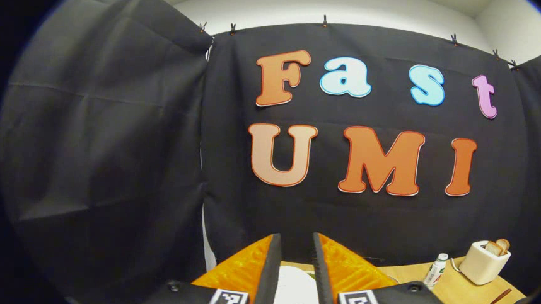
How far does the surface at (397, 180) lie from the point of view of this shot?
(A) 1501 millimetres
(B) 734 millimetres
(B) 734 millimetres
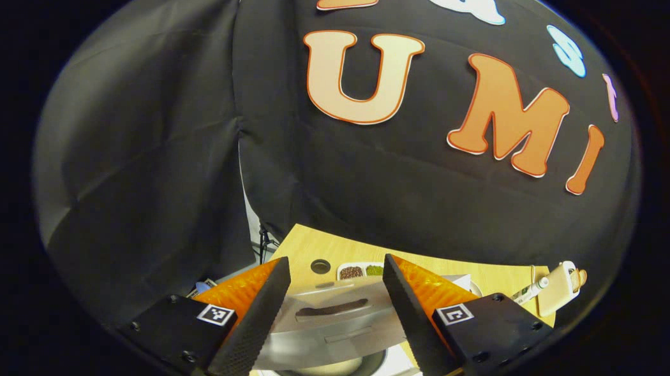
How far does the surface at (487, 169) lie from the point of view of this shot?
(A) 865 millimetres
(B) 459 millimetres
(B) 459 millimetres
